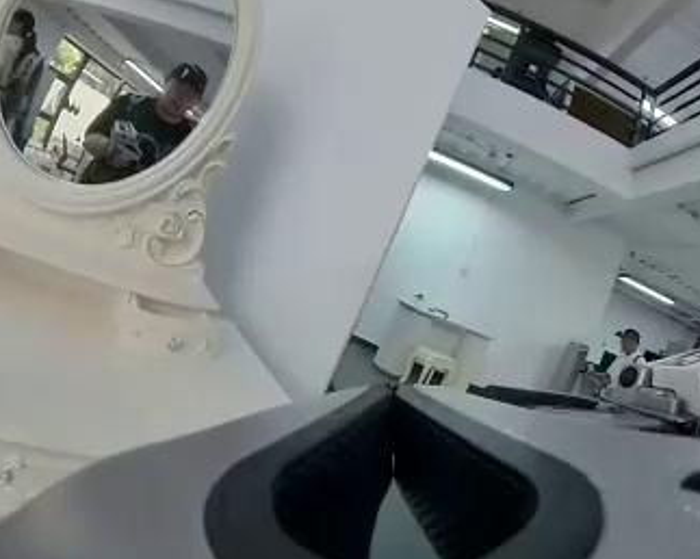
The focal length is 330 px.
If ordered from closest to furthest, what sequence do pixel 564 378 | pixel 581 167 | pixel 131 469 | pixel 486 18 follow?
1. pixel 131 469
2. pixel 486 18
3. pixel 581 167
4. pixel 564 378

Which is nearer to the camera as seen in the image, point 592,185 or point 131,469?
point 131,469

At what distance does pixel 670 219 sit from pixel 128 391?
165.12 inches

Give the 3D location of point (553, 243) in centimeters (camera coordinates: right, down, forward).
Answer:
(241.6, -37.3, 343.9)

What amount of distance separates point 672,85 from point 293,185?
3.652 m

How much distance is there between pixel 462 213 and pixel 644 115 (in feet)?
7.367

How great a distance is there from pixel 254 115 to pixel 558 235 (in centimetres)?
374.2

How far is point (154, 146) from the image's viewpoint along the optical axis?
1.954 ft

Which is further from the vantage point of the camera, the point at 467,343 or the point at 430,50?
the point at 467,343

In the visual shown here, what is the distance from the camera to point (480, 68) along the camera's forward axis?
2467mm

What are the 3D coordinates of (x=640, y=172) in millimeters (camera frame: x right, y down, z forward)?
(2506, -854, 2093)

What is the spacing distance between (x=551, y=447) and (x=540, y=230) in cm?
407.7

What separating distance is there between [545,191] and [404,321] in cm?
229.6

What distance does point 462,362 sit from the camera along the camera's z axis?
11.271 feet

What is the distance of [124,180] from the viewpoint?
56.1 centimetres

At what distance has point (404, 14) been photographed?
86.4 centimetres

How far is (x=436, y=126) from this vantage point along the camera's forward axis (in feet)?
2.952

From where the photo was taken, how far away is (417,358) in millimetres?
3325

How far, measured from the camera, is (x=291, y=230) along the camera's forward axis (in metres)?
0.956

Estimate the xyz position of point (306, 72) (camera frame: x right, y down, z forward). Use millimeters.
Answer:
(-151, -653, 912)

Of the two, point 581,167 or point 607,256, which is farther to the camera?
point 607,256

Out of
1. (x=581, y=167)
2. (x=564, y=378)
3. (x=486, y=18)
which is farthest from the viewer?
(x=564, y=378)

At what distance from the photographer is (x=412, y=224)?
3599 mm
